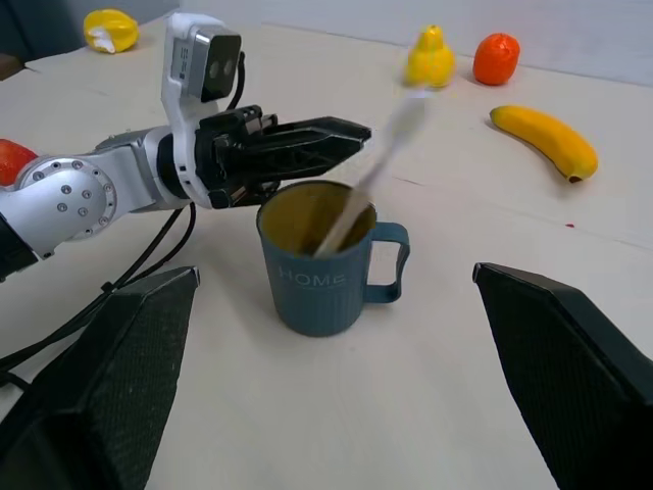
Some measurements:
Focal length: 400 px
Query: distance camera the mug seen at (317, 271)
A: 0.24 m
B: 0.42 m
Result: A
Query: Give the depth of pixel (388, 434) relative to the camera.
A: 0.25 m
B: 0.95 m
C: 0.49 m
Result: A
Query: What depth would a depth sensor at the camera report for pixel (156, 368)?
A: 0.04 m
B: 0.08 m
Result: B
